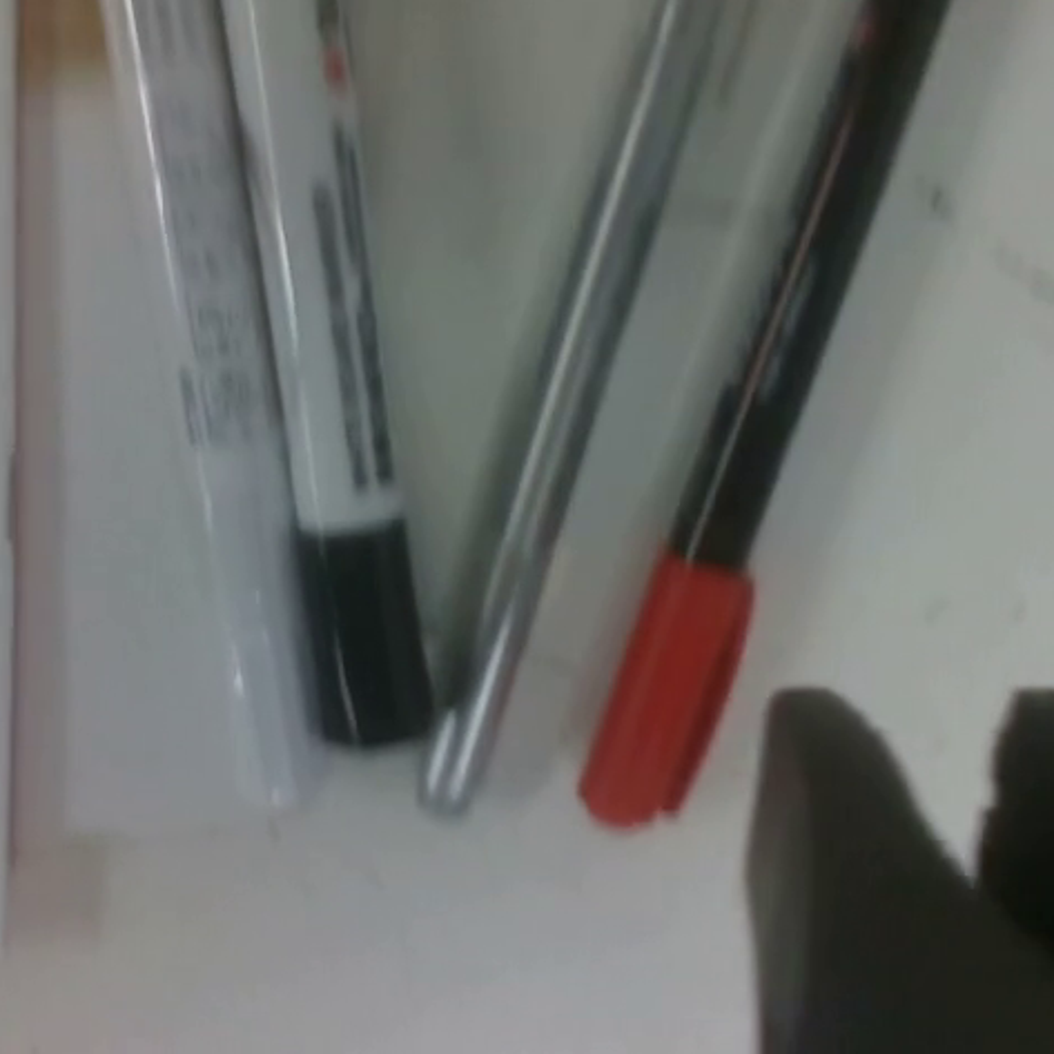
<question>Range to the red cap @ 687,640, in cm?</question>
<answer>Around 18.8 cm.</answer>
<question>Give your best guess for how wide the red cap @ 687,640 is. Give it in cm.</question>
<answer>My estimate is 1.5 cm.</answer>
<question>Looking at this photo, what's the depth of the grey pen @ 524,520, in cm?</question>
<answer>I'd say 18.8 cm.</answer>
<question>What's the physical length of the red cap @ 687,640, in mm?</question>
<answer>It measures roughly 41 mm.</answer>
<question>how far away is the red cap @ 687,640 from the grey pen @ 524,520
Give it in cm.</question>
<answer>The distance is about 2.8 cm.</answer>
